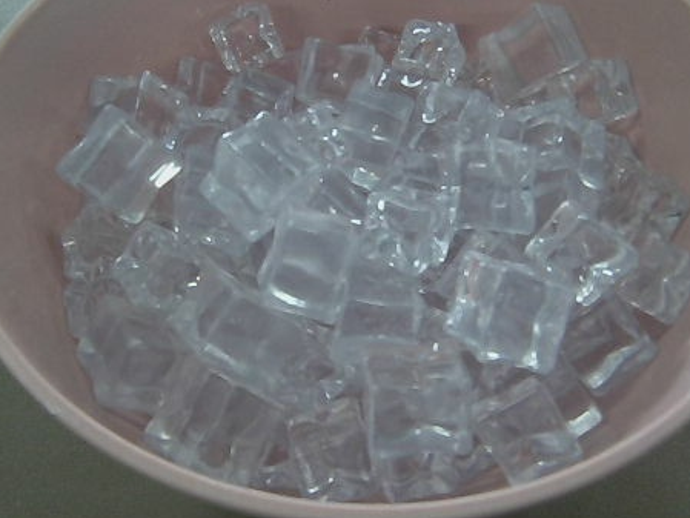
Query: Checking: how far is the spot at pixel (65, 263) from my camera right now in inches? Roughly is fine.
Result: 8 inches
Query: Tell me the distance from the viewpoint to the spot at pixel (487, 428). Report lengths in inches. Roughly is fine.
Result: 7 inches
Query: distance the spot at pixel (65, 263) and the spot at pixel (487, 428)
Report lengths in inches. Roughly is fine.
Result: 5 inches
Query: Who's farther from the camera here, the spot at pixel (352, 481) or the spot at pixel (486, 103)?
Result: the spot at pixel (486, 103)
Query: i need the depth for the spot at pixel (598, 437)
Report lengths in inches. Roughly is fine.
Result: 7 inches
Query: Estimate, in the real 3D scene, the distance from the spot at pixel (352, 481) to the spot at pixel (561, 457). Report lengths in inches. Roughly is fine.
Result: 2 inches
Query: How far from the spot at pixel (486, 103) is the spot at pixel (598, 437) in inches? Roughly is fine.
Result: 4 inches
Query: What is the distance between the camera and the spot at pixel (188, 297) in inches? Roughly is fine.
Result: 7 inches
